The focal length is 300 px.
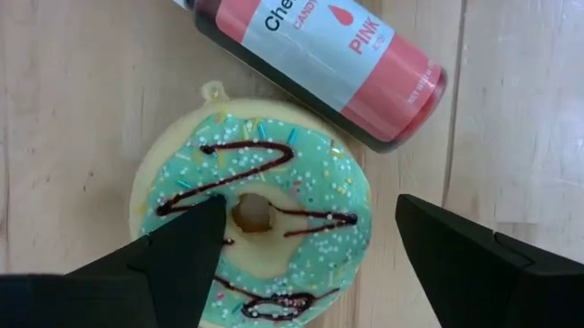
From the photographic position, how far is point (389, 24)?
0.12m

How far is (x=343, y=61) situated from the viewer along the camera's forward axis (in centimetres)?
8.2

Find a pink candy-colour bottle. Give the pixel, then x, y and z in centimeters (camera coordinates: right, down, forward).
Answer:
(318, 62), at (0.7, -2.8, 8.3)

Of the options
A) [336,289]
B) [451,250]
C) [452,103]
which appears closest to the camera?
[451,250]

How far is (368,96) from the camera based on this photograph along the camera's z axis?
0.09 metres

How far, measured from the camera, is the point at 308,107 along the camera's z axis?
0.10m

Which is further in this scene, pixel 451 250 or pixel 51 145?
pixel 51 145

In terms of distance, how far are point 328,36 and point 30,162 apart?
0.12m

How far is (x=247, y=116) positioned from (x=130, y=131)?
0.184 feet

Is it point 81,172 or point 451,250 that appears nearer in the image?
point 451,250

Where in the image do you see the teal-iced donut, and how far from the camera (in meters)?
(255,214), 0.102 meters

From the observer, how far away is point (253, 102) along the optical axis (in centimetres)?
9.2

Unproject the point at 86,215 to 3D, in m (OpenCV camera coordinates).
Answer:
(-0.081, 0.020, 0.117)

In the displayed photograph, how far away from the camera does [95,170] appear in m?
0.12

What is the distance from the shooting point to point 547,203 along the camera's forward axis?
0.13 meters

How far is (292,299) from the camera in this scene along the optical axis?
0.10 metres

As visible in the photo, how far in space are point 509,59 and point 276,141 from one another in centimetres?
10.2

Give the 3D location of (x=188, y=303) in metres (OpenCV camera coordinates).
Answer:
(-0.026, 0.036, 0.076)

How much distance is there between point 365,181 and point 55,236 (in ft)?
0.40
